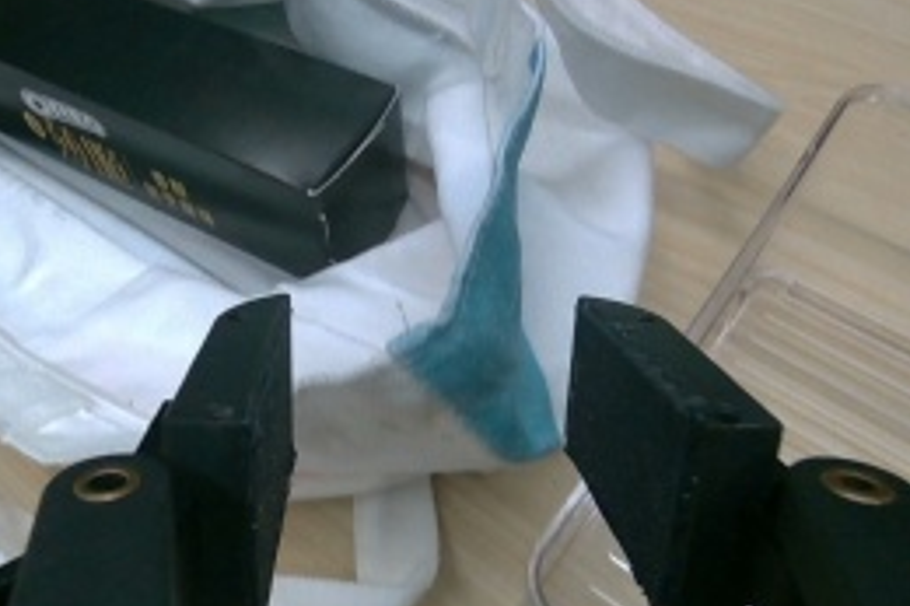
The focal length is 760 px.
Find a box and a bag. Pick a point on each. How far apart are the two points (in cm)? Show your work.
Box: pixel (236, 131), depth ≈ 22.6 cm
Bag: pixel (36, 299), depth ≈ 24.5 cm
Gap in the image plane ≈ 8.4 cm
Depth gap = 24.5 - 22.6 = 1.9 cm
Straight-line distance = √(gap in the image plane² + depth gap²) = √(8.4² + 1.9²) = 8.6 cm
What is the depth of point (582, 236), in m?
0.187
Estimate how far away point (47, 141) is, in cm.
28.2
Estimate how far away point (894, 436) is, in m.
0.217
